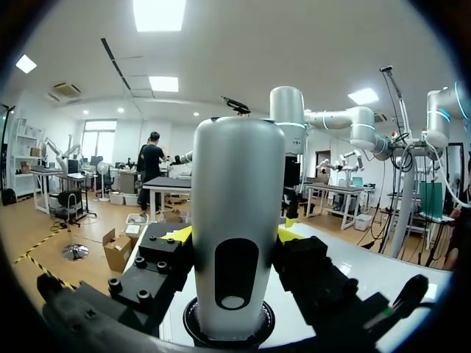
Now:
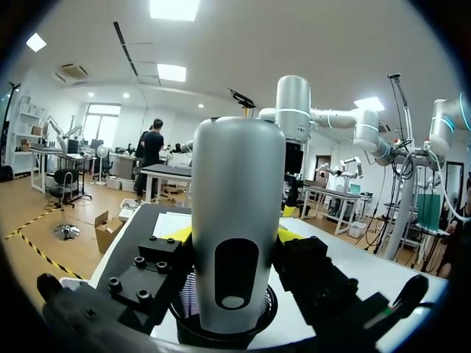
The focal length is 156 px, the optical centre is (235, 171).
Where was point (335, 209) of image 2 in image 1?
[340, 203]
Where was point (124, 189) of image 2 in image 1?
[128, 203]
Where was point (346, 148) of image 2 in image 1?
[344, 142]
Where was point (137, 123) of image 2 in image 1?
[134, 136]
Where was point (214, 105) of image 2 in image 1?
[209, 113]
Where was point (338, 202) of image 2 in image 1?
[342, 197]
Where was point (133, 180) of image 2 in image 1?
[136, 194]
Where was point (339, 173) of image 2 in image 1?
[340, 167]
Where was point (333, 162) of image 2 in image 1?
[333, 157]
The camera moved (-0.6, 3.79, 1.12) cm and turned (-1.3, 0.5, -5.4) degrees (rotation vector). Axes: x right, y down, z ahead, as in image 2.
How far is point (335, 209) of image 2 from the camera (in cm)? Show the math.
Match in image 1: (340, 203)
Lens distortion: too large to triangulate
Estimated depth: about 314.2 cm
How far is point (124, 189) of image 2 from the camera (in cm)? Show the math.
Match in image 1: (128, 203)
Lens distortion: too large to triangulate
Estimated depth: about 287.7 cm
